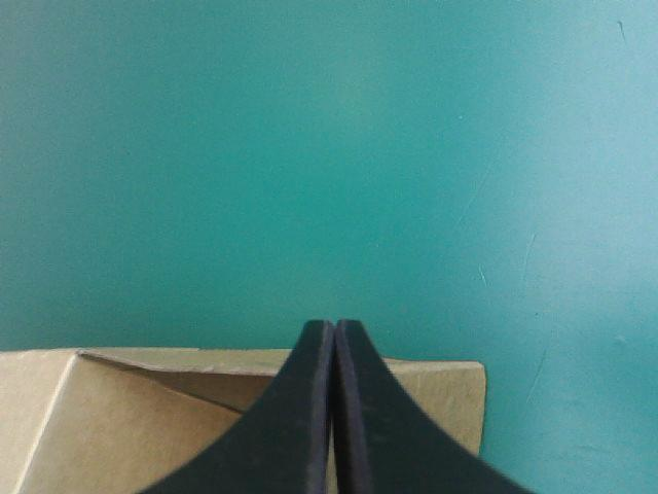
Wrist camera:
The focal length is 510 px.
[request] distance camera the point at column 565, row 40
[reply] 292 mm
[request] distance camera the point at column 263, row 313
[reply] 375 mm
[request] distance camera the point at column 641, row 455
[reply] 244 mm
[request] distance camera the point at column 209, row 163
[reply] 429 mm
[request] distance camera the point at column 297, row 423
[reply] 76 mm
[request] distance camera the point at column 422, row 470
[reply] 64 mm
